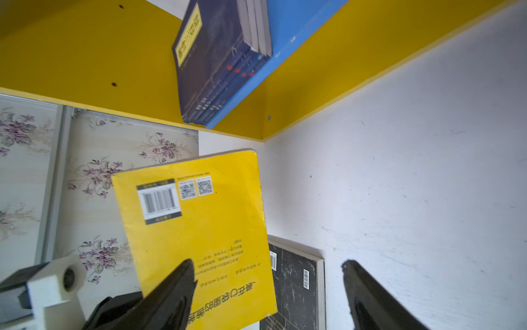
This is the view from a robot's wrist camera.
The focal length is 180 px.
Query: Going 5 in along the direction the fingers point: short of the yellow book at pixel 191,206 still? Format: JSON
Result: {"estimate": false}
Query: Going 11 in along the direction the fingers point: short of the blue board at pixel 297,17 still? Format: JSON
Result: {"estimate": false}
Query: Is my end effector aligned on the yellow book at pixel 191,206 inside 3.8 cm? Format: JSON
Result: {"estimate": false}
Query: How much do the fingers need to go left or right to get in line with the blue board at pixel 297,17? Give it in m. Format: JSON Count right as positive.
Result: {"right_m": 0.031}
